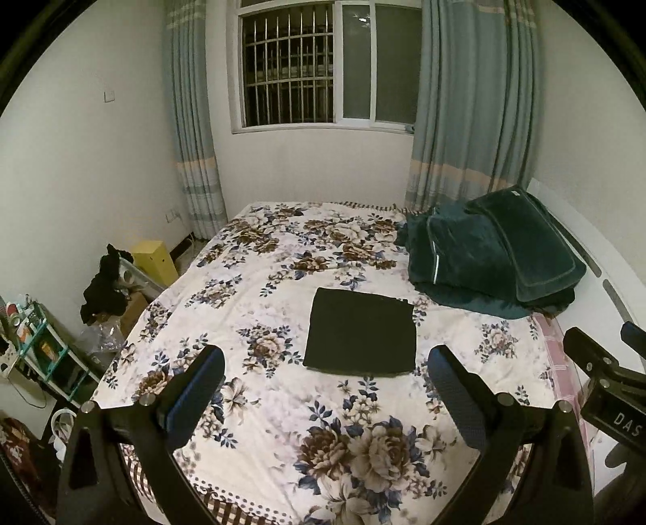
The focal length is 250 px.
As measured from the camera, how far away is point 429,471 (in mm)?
427

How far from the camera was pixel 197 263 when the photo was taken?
3.574ft

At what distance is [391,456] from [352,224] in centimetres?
108.9

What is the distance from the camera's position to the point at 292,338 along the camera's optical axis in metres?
0.76

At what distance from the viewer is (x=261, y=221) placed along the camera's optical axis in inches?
53.85

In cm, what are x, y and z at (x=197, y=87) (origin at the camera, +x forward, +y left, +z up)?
(124.6, 92.8, 137.4)

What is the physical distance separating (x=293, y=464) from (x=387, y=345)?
0.41 meters

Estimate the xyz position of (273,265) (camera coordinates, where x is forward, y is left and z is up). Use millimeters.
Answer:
(1052, 213, 39)

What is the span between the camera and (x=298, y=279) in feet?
3.23

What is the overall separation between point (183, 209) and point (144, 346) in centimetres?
163.4

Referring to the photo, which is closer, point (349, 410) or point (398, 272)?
point (349, 410)

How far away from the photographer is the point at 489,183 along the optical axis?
127.9 cm

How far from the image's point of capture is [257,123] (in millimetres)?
1676

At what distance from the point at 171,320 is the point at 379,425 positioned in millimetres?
804

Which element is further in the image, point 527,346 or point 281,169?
point 281,169

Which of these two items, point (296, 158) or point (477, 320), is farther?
point (296, 158)

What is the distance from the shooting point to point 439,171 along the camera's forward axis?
4.462 ft

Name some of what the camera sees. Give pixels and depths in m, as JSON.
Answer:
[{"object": "yellow box", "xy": [156, 259], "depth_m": 1.432}, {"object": "folded dark green blanket", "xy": [492, 255], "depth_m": 0.824}, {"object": "floral bedspread", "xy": [283, 404], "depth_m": 0.588}, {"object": "small black garment", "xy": [361, 333], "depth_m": 0.677}]
